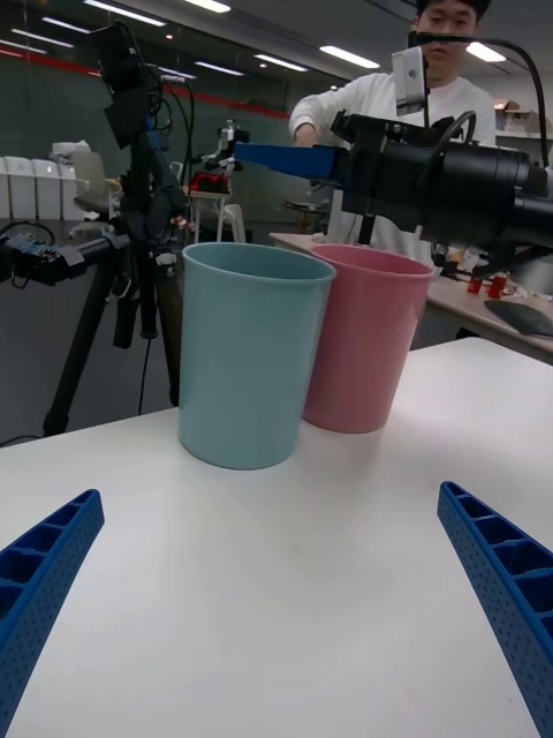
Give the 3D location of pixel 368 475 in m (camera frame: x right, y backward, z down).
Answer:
(0.104, -0.504, 0.116)

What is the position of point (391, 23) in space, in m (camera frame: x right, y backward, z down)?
(1.195, -4.605, -3.571)

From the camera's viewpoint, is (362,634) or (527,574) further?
(362,634)

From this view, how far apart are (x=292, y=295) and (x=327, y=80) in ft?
19.87

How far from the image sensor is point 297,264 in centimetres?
50.7

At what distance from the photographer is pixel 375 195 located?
0.37 m

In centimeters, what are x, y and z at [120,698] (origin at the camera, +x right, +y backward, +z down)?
(-9.1, -26.4, 19.2)

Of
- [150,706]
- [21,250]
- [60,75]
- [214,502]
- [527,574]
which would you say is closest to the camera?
[527,574]

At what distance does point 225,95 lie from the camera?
16.879 feet

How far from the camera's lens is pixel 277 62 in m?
5.11

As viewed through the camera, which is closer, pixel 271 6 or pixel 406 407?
pixel 406 407

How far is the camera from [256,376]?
0.42 metres

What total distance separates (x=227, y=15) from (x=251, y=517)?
5.67 meters

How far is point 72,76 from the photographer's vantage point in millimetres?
4452

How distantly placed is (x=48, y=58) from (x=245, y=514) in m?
5.36

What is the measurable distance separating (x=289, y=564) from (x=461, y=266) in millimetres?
1666

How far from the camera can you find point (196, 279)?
400 millimetres

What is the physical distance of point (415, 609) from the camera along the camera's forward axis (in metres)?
0.35

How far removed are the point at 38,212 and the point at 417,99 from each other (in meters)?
4.73

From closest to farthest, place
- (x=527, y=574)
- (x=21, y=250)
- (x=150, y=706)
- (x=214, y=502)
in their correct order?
(x=527, y=574) → (x=150, y=706) → (x=214, y=502) → (x=21, y=250)

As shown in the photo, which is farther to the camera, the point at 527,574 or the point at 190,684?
the point at 190,684

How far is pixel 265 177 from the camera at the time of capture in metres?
5.70
